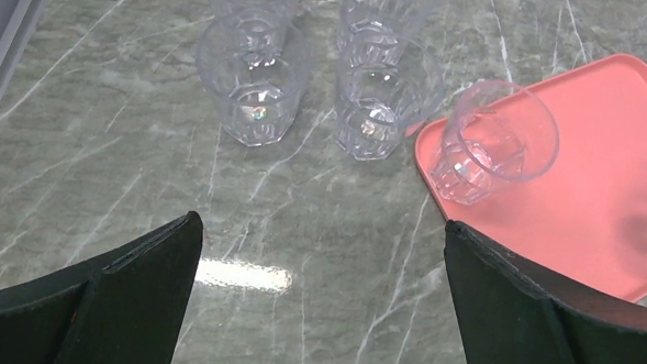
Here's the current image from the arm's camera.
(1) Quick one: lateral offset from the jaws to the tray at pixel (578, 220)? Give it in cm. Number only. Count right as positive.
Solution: 23.0
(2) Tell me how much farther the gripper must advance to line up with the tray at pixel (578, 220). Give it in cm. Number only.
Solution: 14.7
